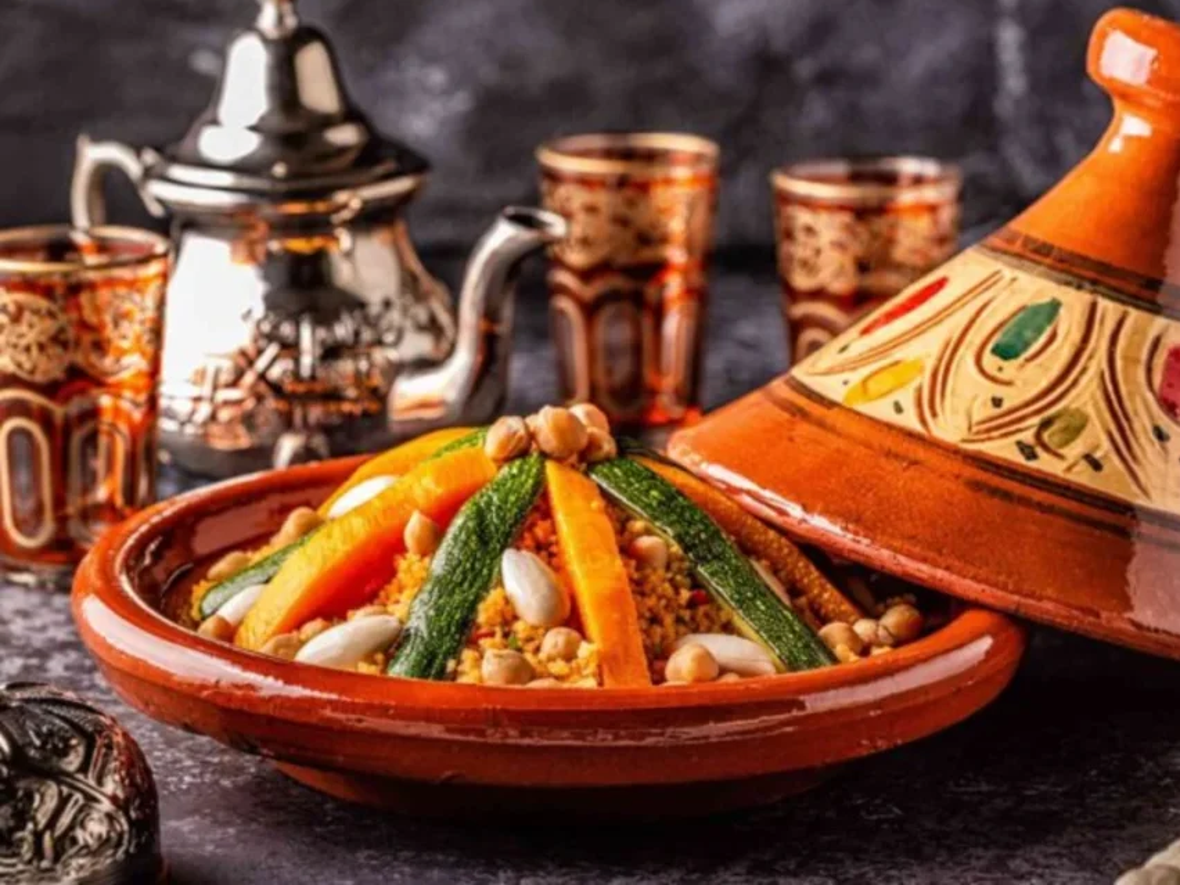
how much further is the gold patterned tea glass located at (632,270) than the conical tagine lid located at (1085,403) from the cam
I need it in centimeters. About 40.3 centimetres
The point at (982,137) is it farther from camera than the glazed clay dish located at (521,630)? Yes
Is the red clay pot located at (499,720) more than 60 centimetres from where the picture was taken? Yes
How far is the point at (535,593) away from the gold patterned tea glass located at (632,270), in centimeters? About 49.0 centimetres
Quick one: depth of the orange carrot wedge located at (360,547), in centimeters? About 104.7 centimetres
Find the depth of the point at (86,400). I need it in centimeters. About 127.5 centimetres
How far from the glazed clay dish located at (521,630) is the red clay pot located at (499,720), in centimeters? About 5.3 centimetres
